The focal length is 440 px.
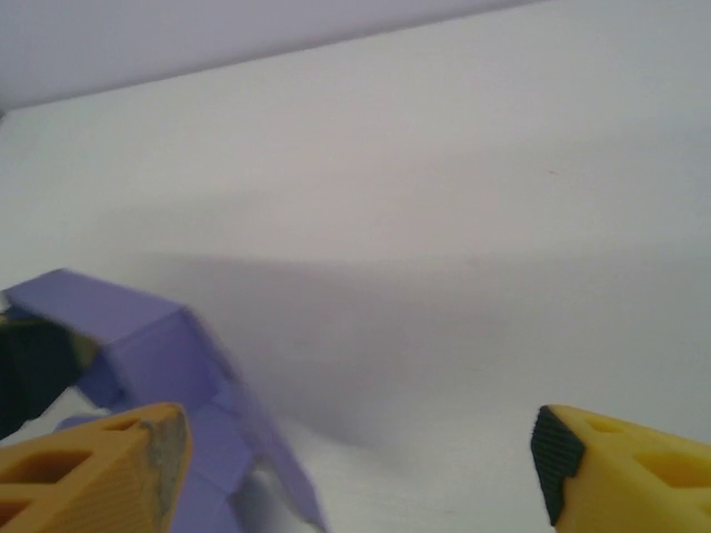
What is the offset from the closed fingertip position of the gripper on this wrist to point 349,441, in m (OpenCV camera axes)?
(-0.006, 0.071, 0.170)

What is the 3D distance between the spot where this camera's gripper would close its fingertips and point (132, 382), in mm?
141

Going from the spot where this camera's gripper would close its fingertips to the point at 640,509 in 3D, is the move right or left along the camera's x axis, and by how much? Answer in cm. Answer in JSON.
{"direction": "right", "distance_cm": 3.8}

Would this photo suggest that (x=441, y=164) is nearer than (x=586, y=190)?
No

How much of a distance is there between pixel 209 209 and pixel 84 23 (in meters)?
0.345

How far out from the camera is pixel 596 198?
30.1cm

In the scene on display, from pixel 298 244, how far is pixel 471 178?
0.149m

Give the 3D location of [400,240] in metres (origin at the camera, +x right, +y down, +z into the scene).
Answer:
(0.032, -0.019, 0.331)

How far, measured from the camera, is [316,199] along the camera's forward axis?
381 millimetres

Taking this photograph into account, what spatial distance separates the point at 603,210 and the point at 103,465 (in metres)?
0.316

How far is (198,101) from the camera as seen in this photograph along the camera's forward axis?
52.8 centimetres

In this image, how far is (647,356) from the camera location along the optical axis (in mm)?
240

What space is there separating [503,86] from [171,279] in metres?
0.342

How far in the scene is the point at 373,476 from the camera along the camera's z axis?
24.9 centimetres

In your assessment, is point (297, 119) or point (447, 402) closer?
point (447, 402)

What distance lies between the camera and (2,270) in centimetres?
46.4

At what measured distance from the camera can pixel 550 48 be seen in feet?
1.298

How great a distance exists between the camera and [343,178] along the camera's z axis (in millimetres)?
384

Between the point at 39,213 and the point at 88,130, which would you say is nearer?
the point at 39,213

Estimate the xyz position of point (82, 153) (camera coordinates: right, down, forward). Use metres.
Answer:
(-0.350, -0.142, 0.547)

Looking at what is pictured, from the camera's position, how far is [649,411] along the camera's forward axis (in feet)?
0.741

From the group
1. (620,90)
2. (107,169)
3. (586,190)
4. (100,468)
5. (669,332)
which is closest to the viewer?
(100,468)

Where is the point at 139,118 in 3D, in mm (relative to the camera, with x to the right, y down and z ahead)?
(-280, -189, 552)

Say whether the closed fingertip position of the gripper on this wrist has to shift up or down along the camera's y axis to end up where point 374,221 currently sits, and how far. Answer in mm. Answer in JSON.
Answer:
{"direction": "up", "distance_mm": 71}

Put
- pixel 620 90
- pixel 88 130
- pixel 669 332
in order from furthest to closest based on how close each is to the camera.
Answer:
1. pixel 88 130
2. pixel 620 90
3. pixel 669 332

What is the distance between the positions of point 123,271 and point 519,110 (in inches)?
15.12
